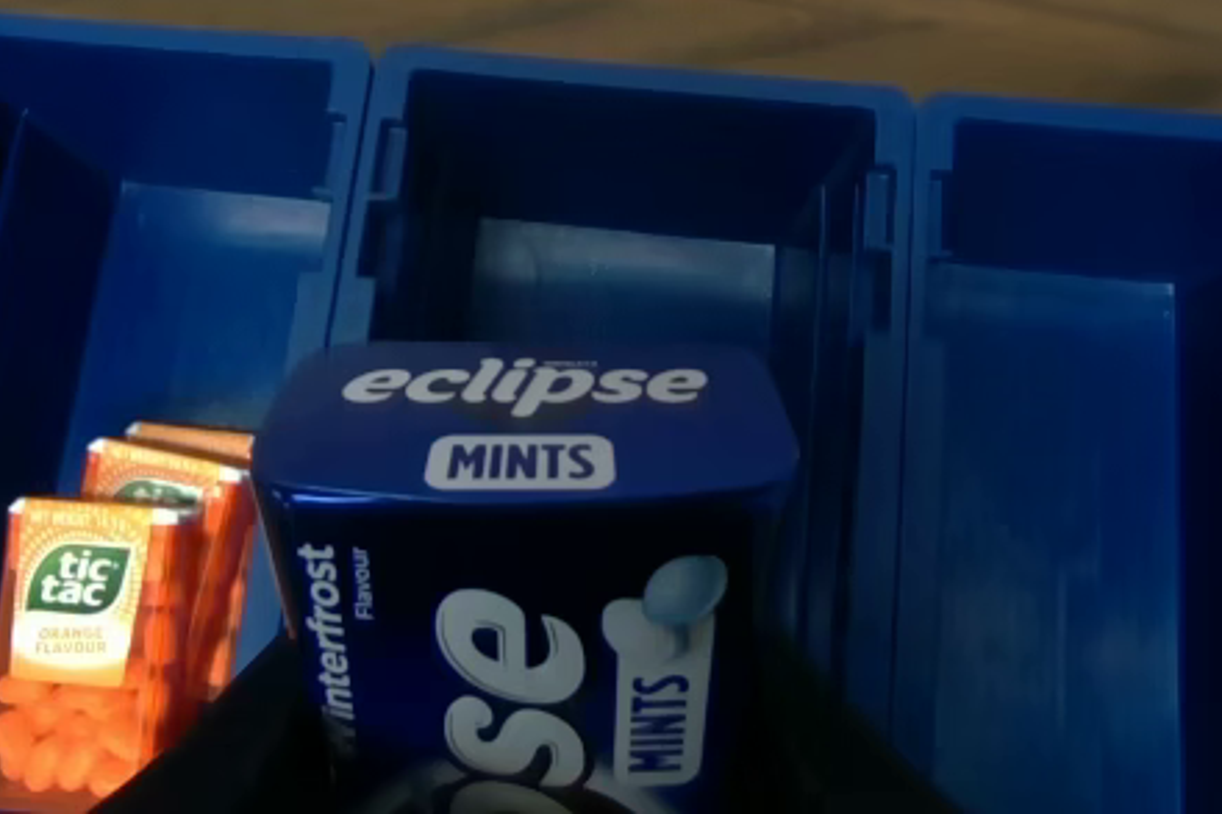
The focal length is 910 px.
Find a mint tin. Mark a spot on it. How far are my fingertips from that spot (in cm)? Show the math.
Where the fingertips would meet: at (561, 602), depth ≈ 9.9 cm
Mint tin: at (520, 551), depth ≈ 6.1 cm
Ahead = object depth - fingertip depth = 6.1 - 9.9 = -3.8 cm
Right of the fingertips ≈ -0.3 cm
Down from the fingertips ≈ -1.5 cm
Straight-line distance = √(ahead² + right² + down²) = √((-3.8)² + (-0.3)² + (-1.5)²) = 4.1 cm
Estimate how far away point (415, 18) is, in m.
0.259
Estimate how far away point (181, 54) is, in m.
0.170
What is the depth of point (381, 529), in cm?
6.1
